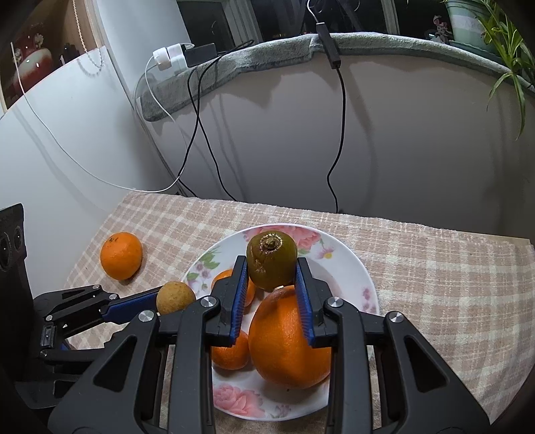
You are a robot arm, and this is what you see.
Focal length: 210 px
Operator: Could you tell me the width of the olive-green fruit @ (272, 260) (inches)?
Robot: roughly 1.1 inches
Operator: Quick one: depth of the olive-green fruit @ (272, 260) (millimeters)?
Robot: About 105 millimeters from the camera.
